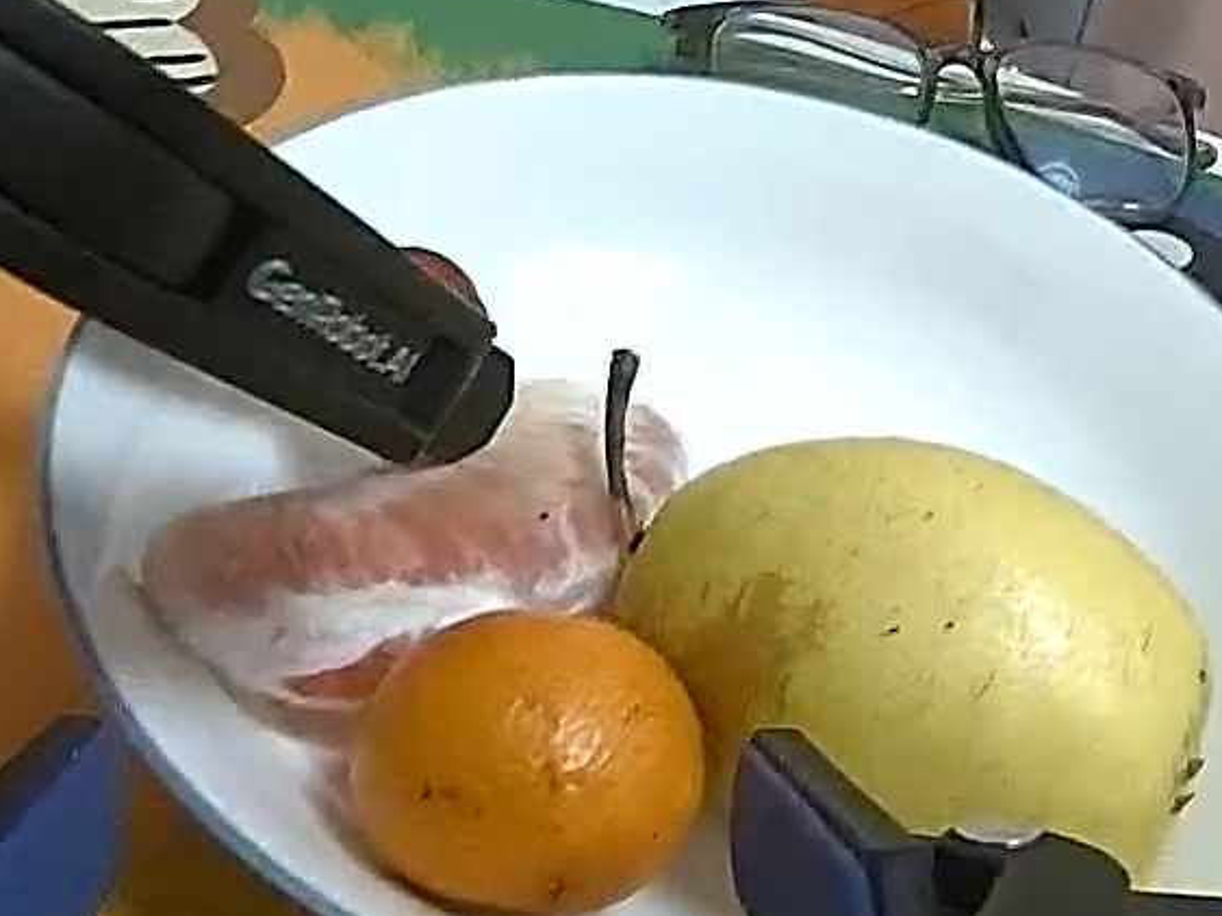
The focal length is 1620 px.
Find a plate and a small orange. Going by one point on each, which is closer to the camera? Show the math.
Plate: pixel (804, 270), depth ≈ 30.4 cm
Small orange: pixel (526, 758), depth ≈ 18.4 cm
Comparison: 18.4 < 30.4
Closer to the camera: small orange
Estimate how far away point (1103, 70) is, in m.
0.381
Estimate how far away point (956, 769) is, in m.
0.175
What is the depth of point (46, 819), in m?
0.118
